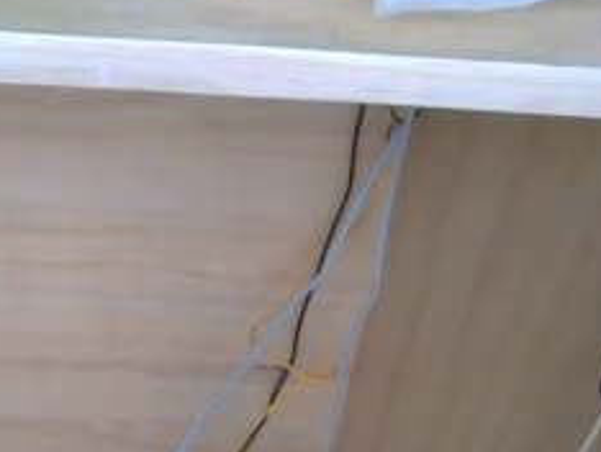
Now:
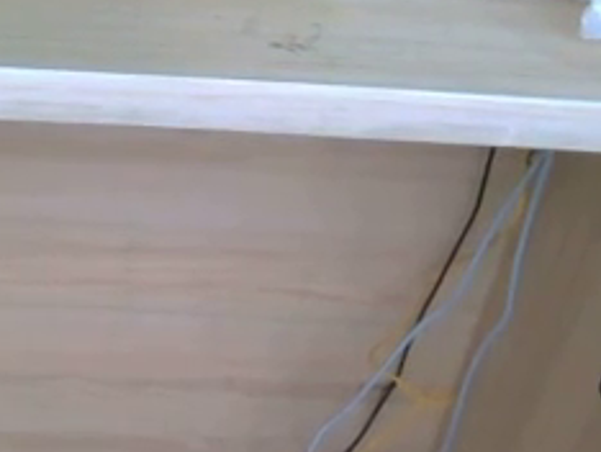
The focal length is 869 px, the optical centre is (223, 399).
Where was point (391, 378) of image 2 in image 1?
[287, 358]
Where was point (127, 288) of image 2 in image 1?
[12, 264]
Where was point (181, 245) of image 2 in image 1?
[60, 220]
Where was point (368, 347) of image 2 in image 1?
[260, 326]
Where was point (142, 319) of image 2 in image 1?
[31, 296]
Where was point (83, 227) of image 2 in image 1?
out of view
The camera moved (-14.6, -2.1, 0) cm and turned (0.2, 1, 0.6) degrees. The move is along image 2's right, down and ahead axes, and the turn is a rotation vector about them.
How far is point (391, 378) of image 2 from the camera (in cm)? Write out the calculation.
Match in image 1: (287, 358)
Lens distortion: small
With the camera's turn undone = (287, 358) rotated by (-0.2, -1, -0.6) degrees = (271, 360)
Disparity in x = 271 − 391 = -120 px
Pixels from centre = 271 − 223 = 48 px
Depth = (focal length × move right − pixels from centre × move ahead) / disparity = (869 × (-14.6) − 48 × 0) / (-120) = (-12687.4 − 0) / (-120) = -12687.4 / (-120) = 105.7 cm
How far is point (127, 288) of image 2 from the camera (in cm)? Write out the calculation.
Match in image 1: (12, 264)
Lens distortion: small
With the camera's turn undone = (12, 264) rotated by (-0.2, -1, -0.6) degrees = (-5, 269)
Disparity in x = -5 − 127 = -132 px
Pixels from centre = -5 − 223 = -228 px
Depth = (focal length × move right − pixels from centre × move ahead) / disparity = (869 × (-14.6) − (-228) × 0) / (-132) = (-12687.4 − 0) / (-132) = -12687.4 / (-132) = 96.1 cm
